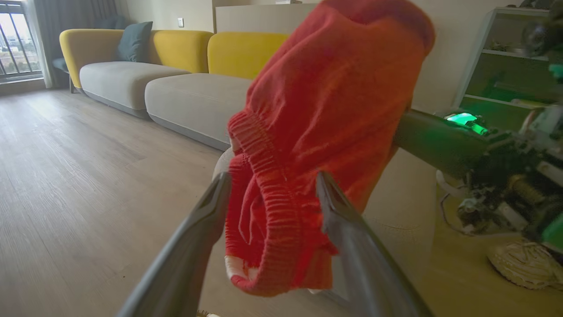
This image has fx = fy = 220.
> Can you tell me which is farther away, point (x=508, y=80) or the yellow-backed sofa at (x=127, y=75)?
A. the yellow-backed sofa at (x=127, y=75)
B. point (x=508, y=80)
A
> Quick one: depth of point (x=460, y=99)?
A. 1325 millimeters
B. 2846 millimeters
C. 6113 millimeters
A
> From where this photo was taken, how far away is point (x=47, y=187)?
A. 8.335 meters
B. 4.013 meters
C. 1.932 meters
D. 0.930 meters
D
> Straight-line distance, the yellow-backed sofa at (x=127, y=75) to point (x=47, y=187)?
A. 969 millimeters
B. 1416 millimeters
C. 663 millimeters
A
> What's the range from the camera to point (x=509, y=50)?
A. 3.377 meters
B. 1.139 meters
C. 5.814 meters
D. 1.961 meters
B
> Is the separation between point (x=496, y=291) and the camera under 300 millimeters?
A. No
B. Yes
A
